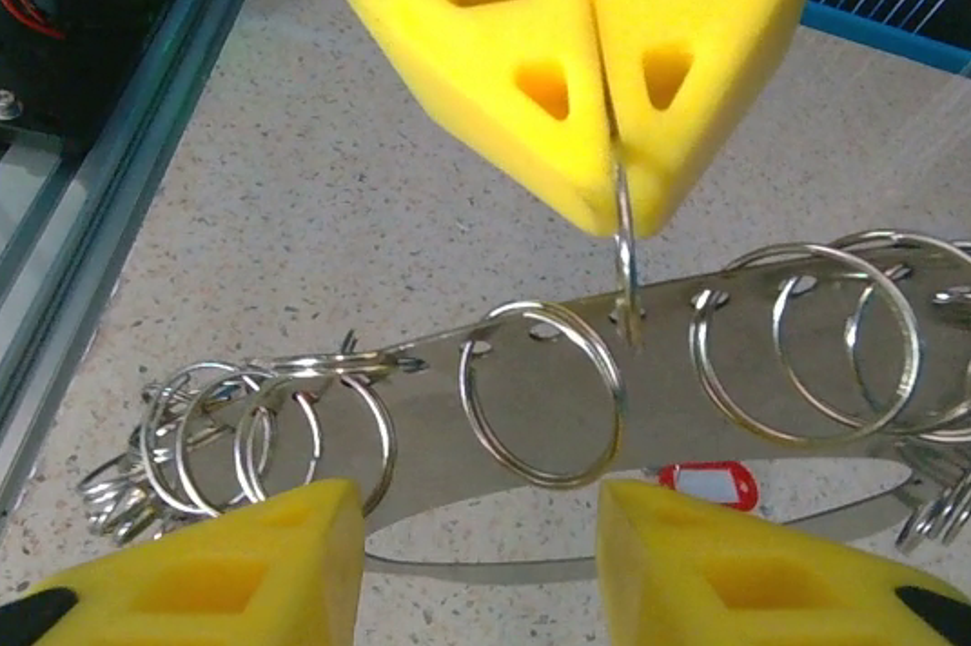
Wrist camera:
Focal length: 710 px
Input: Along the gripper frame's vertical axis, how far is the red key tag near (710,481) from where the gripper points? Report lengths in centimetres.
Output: Go 14.8 cm down.
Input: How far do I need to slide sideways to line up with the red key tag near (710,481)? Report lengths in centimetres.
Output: 10.0 cm to the right or so.
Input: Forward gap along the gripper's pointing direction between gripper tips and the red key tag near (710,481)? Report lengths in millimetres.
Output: About 158 mm, forward only.
